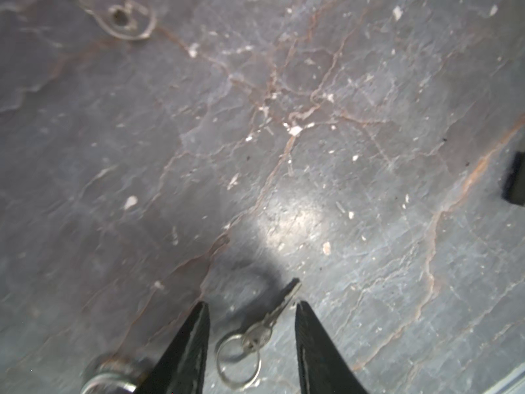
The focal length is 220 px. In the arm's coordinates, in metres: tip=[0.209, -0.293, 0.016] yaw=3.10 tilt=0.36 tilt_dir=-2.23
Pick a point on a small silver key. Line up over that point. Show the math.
Small silver key: pixel (274, 312)
Spot straight below the gripper: (244, 303)
Offset right in the image: about 0.015 m
Offset up in the image: about -0.006 m
Image right, in the arm's axes = (cos(yaw), sin(yaw)) = (cos(3.10), sin(3.10)) = (-0.999, 0.042)
Image up, in the arm's axes = (-sin(yaw), cos(yaw)) = (-0.042, -0.999)
Move = offset right * image right + offset up * image up = 0.015 * (-0.999, 0.042) + (-0.006) * (-0.042, -0.999) = (-0.015, 0.007) m
Goal = tip + move = (0.209, -0.293) + (-0.015, 0.007) = (0.194, -0.286) m
Distance to move = sqrt((-0.015)^2 + 0.007^2) = 0.017 m
Lined up already (within 0.02 m)? 0.017 < 0.02, so yes
